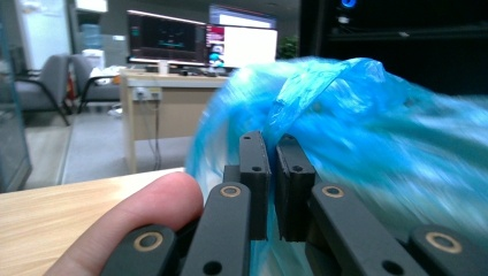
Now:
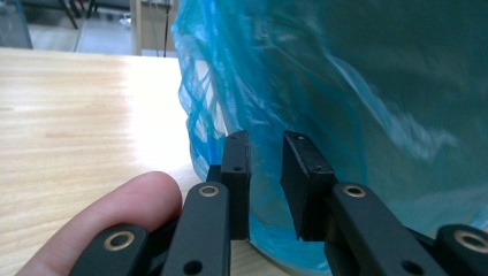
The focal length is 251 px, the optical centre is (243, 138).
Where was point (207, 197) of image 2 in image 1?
on the gripper
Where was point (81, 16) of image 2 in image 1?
[72, 113]
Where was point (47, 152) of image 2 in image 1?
out of view
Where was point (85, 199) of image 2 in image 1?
out of view
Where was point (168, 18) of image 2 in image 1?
[158, 111]
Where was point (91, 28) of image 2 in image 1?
[82, 122]
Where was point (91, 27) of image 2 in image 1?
[82, 121]
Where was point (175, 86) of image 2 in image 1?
hidden
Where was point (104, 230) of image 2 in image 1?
on the gripper
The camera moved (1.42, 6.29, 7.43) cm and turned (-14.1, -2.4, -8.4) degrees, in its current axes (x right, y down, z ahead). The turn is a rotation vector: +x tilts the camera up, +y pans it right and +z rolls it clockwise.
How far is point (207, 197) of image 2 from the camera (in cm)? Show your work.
In image 1: it moves with the camera, so can't triangulate
Depth ≈ 6.8 cm
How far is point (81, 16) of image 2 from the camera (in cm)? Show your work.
In image 1: (72, 113)
Lens distortion: small
With the camera's turn undone = (72, 113) rotated by (14.1, 2.4, 8.4) degrees = (86, 24)
Disparity in y = 24 - 16 = 8 px, too small to triangulate
Depth ≈ 304.2 cm
